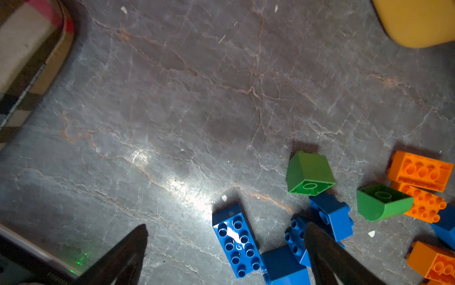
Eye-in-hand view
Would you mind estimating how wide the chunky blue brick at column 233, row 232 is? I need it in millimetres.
roughly 31 mm
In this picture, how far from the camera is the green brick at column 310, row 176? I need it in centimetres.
roughly 14.7 cm
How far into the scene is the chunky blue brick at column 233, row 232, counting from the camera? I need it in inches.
roughly 6.3 in
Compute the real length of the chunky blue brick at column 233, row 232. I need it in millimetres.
roughly 68 mm
